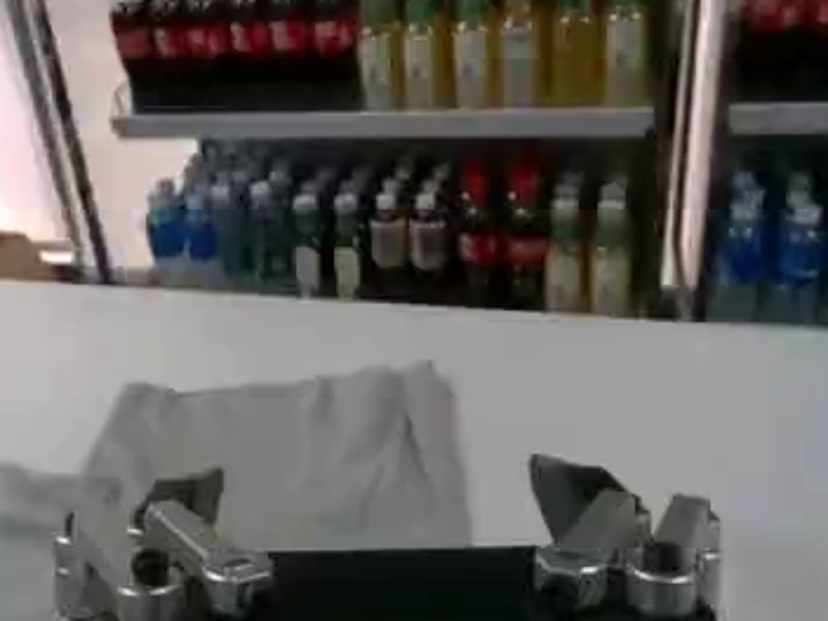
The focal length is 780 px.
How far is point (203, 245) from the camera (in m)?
1.410
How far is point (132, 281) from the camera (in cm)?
232.6
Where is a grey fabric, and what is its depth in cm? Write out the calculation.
Location: (330, 448)
Edges: (85, 477), (456, 454)
Apparent size = √((456 − 85)² + (477 − 454)²) = 372 px
Actual size ≈ 17.5 cm
Depth = focal length × actual size ÷ apparent size = 780 × 17.5 ÷ 372 = 36.7 cm
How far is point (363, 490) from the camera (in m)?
0.342
